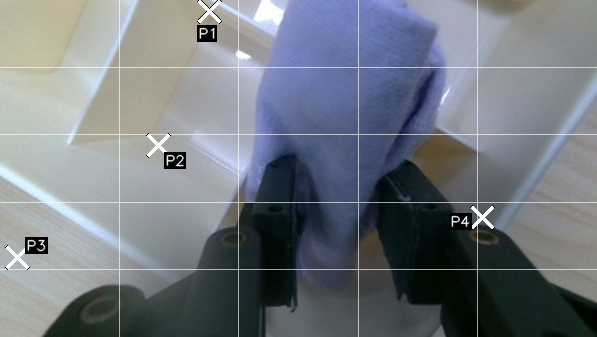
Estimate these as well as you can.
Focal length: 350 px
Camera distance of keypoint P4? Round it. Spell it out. Seven centimetres
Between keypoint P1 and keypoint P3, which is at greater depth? Keypoint P3
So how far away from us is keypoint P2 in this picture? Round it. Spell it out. Fifteen centimetres
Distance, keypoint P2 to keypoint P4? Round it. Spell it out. Thirteen centimetres
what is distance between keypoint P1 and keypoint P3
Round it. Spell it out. Sixteen centimetres
